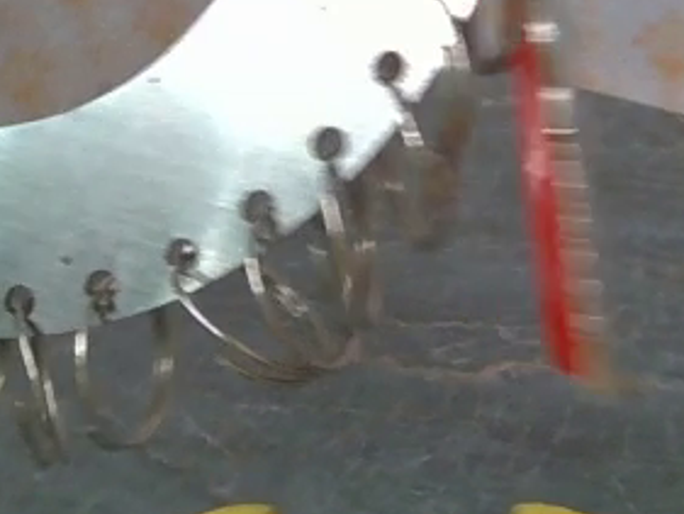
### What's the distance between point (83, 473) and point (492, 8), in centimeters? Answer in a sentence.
The distance of point (83, 473) from point (492, 8) is about 40.5 centimetres.

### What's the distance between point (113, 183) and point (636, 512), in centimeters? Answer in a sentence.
The distance of point (113, 183) from point (636, 512) is about 33.1 centimetres.

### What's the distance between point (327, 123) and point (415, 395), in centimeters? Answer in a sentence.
The distance of point (327, 123) from point (415, 395) is about 36.9 centimetres.

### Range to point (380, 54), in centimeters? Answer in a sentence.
The image puts point (380, 54) at a depth of 10.7 centimetres.

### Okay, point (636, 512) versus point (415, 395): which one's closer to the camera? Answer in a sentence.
Of point (415, 395) and point (636, 512), the one nearer the lens is point (636, 512).

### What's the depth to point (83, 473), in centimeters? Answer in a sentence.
The range from the camera to point (83, 473) is 46.4 centimetres.

